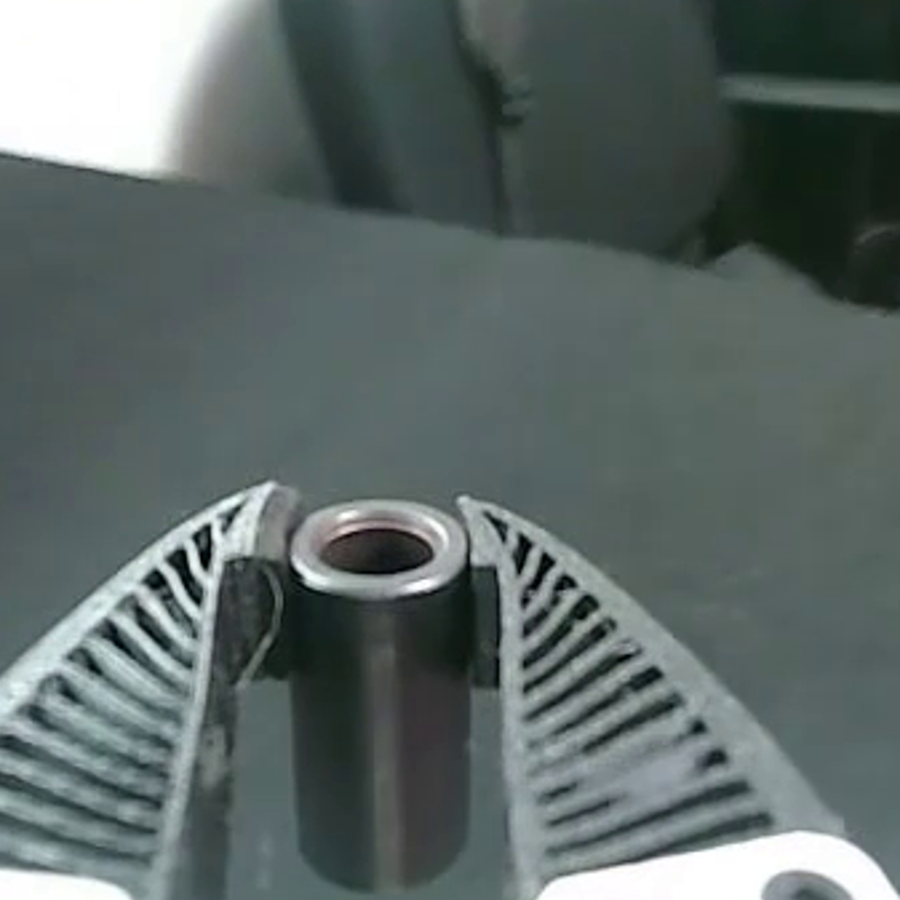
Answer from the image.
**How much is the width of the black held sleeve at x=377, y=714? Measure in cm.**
~1.8 cm

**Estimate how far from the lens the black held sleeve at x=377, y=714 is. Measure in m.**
~0.120 m

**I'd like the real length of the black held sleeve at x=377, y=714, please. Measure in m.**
~0.040 m

